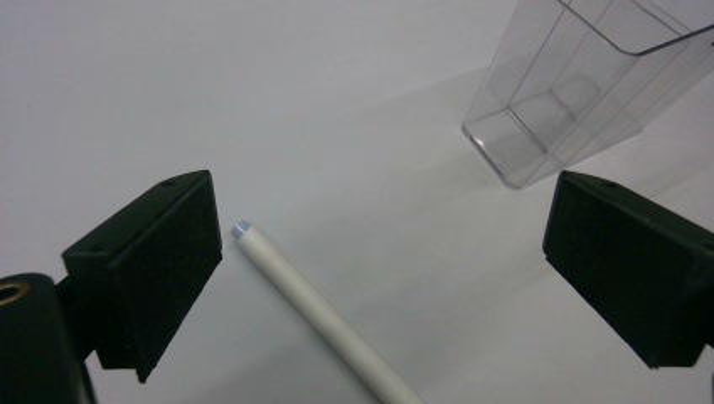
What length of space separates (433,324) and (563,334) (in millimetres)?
68

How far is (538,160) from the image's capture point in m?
0.208

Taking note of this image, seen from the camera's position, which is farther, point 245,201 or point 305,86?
point 305,86

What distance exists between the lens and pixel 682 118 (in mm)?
273

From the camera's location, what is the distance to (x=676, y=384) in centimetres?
18.0

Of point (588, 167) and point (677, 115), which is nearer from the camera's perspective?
point (588, 167)

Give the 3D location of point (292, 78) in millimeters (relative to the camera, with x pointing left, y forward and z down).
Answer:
(48, 271, -92)

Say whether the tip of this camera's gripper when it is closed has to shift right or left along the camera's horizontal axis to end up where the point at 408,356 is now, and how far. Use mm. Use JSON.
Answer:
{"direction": "right", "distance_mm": 21}

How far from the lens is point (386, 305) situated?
0.629 ft

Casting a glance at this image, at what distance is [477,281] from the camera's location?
20.1 centimetres

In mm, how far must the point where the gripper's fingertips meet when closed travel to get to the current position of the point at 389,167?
131

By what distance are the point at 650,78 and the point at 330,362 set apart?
205mm

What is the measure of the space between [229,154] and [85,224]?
0.292 ft

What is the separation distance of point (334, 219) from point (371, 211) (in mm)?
23

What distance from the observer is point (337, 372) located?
174 mm

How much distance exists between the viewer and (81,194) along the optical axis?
8.41 inches

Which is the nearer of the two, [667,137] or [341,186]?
[341,186]

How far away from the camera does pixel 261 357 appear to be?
0.575ft

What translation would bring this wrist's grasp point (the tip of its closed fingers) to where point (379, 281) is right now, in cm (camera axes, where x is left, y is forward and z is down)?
(-0.7, 9.0, 4.8)

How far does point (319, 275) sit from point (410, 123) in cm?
12.4

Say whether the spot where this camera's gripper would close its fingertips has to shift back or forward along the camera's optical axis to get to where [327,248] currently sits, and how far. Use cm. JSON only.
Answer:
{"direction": "forward", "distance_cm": 9.8}

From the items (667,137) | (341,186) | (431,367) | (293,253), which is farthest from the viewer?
(667,137)

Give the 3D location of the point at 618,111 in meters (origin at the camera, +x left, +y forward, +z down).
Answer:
(-0.139, 0.192, -0.048)

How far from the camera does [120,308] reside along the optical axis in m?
0.062

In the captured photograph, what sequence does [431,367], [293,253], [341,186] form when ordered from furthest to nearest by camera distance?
[341,186], [293,253], [431,367]

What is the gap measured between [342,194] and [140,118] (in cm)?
14.7

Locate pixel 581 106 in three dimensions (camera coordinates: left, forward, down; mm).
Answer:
(-104, 168, -44)
